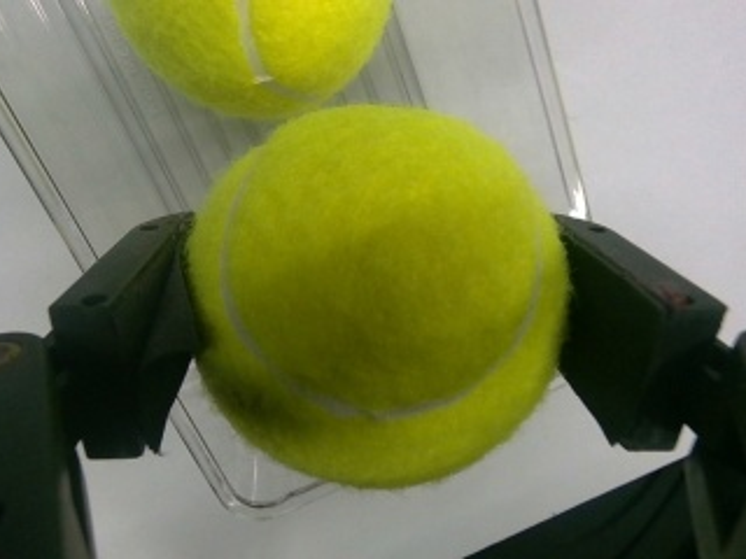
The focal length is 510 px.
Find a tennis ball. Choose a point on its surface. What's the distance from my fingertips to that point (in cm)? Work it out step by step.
Where the fingertips would meet: at (367, 257), depth ≈ 10.8 cm
Tennis ball: at (376, 269), depth ≈ 7.0 cm
Ahead = object depth - fingertip depth = 7.0 - 10.8 = -3.8 cm
Right of the fingertips ≈ 0.0 cm
Down from the fingertips ≈ 0.3 cm
Straight-line distance = √(ahead² + right² + down²) = √((-3.8)² + 0.0² + 0.3²) = 3.8 cm
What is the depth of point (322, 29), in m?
0.101
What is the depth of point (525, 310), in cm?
7.6
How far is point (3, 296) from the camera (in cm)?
16.5
